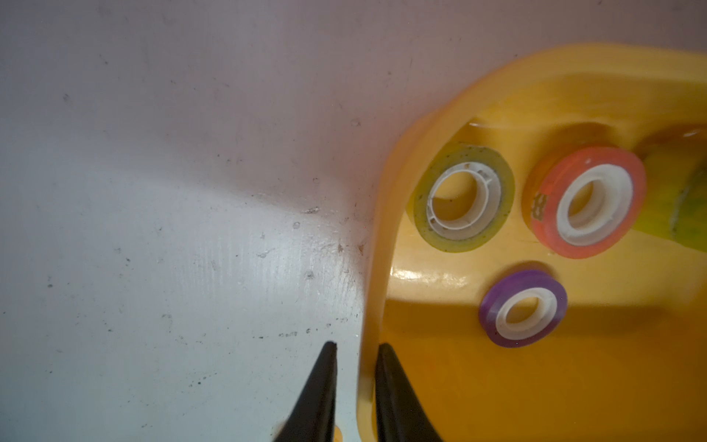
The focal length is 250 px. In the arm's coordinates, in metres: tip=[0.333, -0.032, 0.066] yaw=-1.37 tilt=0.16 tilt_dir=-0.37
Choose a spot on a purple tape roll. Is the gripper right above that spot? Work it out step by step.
Purple tape roll: at (488, 309)
Spot straight below the gripper: (353, 358)
Offset right in the image ≈ 0.091 m
Offset up in the image ≈ -0.025 m (as if seen from straight overhead; perspective puts the point's pixel above the landing spot)
Image right, in the arm's axes = (cos(yaw), sin(yaw)) = (cos(-1.37), sin(-1.37)) = (0.199, -0.980)
Image up, in the arm's axes = (-sin(yaw), cos(yaw)) = (0.980, 0.199)
Move = offset right × image right + offset up × image up = 0.091 × (0.199, -0.980) + (-0.025) × (0.980, 0.199) = (-0.006, -0.094) m
Goal = tip + move = (0.333, -0.032) + (-0.006, -0.094) = (0.327, -0.126) m
Length of the move = √((-0.006)² + (-0.094)²) = 0.094 m
Lined up (within 0.02 m)? 0.094 ≥ 0.02, so no
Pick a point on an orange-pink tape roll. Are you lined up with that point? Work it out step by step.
Orange-pink tape roll: at (540, 220)
Spot straight below the gripper: (353, 358)
Offset right in the image ≈ 0.101 m
Offset up in the image ≈ 0.036 m
Image right, in the arm's axes = (cos(yaw), sin(yaw)) = (cos(-1.37), sin(-1.37)) = (0.199, -0.980)
Image up, in the arm's axes = (-sin(yaw), cos(yaw)) = (0.980, 0.199)
Move = offset right × image right + offset up × image up = 0.101 × (0.199, -0.980) + 0.036 × (0.980, 0.199) = (0.055, -0.092) m
Goal = tip + move = (0.333, -0.032) + (0.055, -0.092) = (0.388, -0.124) m
Length of the move = √(0.055² + (-0.092)²) = 0.107 m
Lined up (within 0.02 m)? 0.107 ≥ 0.02, so no
